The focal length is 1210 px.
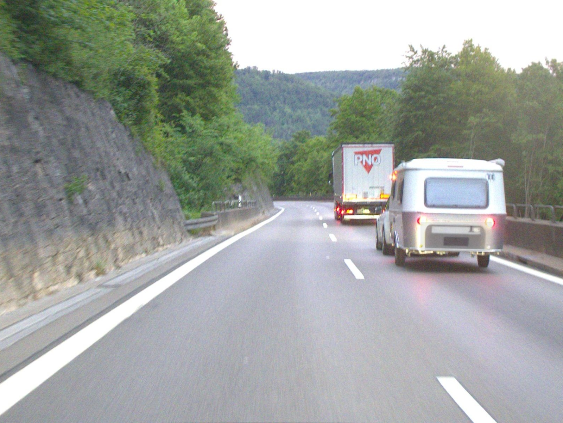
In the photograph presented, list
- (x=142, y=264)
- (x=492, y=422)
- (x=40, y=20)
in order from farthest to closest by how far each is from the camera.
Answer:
(x=142, y=264), (x=40, y=20), (x=492, y=422)

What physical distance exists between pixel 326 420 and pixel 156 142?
28.4 m

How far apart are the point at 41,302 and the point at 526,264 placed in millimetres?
13608

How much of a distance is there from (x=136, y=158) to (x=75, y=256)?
467 inches

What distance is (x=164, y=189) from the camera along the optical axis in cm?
3426

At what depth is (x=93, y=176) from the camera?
23.9m

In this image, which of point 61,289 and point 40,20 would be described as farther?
point 40,20

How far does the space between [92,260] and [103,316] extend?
241 inches

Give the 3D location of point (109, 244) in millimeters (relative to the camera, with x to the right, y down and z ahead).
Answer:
(-3247, 624, 22691)

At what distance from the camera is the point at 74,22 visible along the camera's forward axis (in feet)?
76.3

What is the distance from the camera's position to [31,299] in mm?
15542

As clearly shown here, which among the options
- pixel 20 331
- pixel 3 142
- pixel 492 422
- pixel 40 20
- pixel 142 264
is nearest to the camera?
pixel 492 422

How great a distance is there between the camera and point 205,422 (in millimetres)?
8024

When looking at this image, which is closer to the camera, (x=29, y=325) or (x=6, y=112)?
(x=29, y=325)

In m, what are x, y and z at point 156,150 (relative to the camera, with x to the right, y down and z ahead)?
(-3.72, -1.81, 35.93)

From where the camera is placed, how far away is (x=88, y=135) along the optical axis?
24.8 m

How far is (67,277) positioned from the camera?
18033 millimetres

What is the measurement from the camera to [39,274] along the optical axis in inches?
650

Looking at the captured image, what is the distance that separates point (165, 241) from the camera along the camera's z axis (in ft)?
101

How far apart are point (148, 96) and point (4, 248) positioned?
2070 centimetres

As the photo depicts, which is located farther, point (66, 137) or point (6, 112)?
point (66, 137)

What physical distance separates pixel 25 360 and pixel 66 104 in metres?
13.5

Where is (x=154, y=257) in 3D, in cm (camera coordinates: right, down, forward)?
(-289, 104, 2746)
